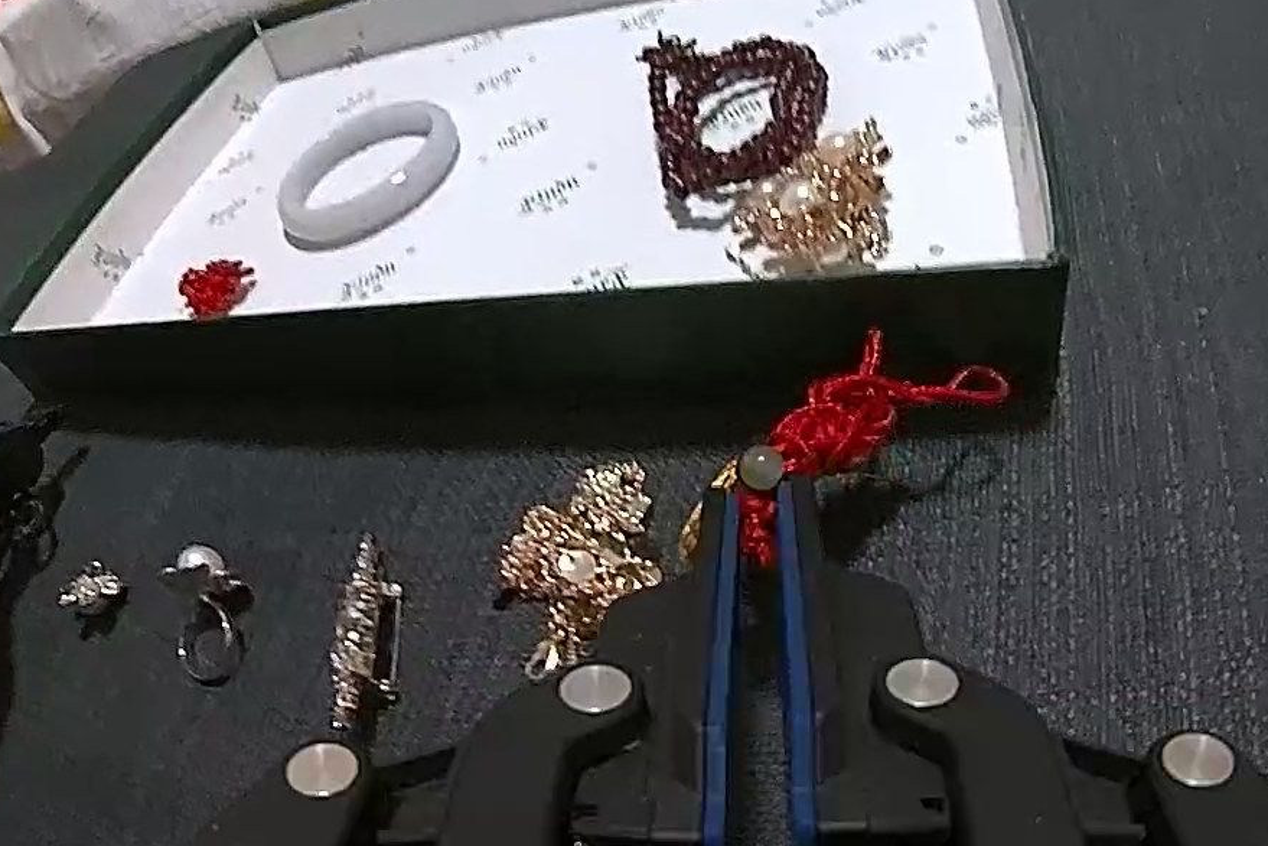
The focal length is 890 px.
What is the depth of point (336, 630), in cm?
15.3
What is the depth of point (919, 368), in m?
0.17
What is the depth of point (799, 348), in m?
0.17
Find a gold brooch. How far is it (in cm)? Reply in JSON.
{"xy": [822, 212], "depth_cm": 19.6}
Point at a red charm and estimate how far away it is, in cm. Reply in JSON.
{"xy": [214, 290], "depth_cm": 24.1}
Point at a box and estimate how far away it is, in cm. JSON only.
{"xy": [518, 238], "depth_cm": 23.8}
